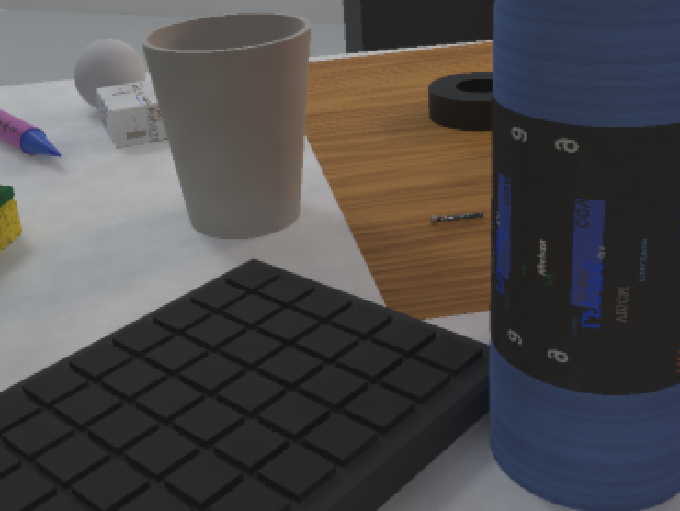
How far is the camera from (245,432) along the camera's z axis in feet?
0.922

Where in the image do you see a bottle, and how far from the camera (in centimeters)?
(612, 103), 21.6 centimeters

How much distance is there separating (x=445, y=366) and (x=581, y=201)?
0.097 meters

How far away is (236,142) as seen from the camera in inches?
16.35

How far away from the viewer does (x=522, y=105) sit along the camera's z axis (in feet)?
0.754

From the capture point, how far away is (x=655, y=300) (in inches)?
9.42

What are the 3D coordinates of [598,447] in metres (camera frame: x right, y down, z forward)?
(0.070, 0.052, 0.260)

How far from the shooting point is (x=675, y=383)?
0.254 m

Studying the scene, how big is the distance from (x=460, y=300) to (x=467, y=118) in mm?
211

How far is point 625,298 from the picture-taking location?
0.238 metres

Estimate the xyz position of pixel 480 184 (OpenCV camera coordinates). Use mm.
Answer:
(74, -38, 488)

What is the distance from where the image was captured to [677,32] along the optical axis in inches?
8.21

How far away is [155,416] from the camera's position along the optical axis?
11.56 inches
